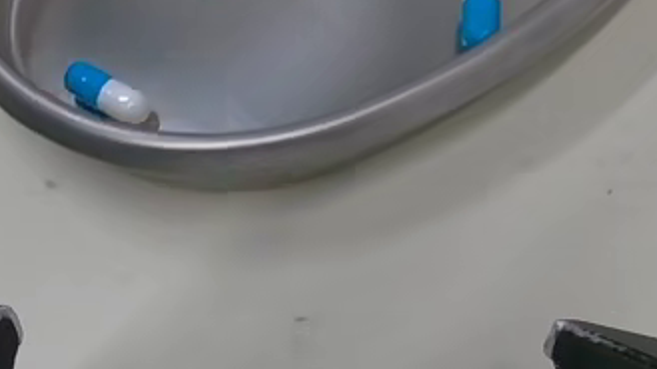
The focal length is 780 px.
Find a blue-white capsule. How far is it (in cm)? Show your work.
Position in the image: (96, 90)
Edge pixels: (66, 73), (148, 115)
Apparent size = sqrt((148 - 66)^2 + (115 - 73)^2) = 92 px
True size: about 2.0 cm
Depth = focal length * true size / apparent size = 780 * 2.0 / 92 = 17.0 cm
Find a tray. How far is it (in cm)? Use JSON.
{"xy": [288, 66], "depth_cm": 16.6}
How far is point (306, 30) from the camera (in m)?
0.170
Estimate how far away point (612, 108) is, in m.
0.154
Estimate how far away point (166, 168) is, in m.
0.134
